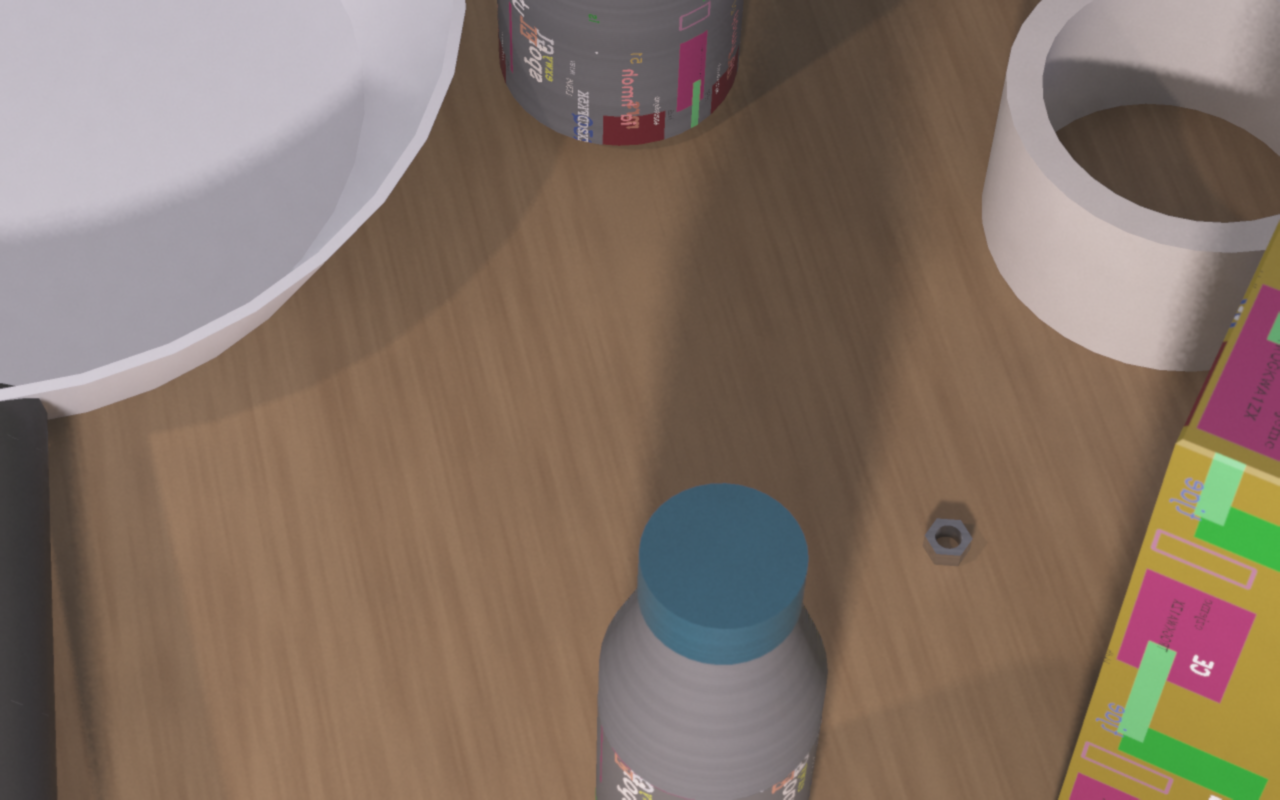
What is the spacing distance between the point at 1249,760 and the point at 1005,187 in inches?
7.41

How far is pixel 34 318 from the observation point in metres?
0.681

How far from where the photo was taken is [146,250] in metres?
0.693

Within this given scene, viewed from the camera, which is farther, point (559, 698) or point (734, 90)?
point (734, 90)

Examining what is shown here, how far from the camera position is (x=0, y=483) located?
0.601 metres

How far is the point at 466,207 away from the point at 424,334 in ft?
0.132

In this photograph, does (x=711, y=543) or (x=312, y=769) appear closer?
(x=711, y=543)

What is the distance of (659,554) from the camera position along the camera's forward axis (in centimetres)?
49.7

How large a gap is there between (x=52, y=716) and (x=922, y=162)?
10.76 inches

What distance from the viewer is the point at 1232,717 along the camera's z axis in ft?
1.740

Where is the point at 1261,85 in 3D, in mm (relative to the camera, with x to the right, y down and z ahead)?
(157, -80, 712)

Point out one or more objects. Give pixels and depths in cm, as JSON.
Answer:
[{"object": "nut", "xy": [952, 532], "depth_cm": 65.5}]

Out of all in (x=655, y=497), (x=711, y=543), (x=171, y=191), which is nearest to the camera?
(x=711, y=543)

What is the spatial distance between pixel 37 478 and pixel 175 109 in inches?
5.61

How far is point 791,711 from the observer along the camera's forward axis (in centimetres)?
51.7

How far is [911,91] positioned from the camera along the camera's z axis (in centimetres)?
73.2

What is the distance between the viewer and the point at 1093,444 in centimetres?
67.2

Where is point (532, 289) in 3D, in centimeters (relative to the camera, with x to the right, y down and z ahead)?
(-2.6, -2.7, 69.4)
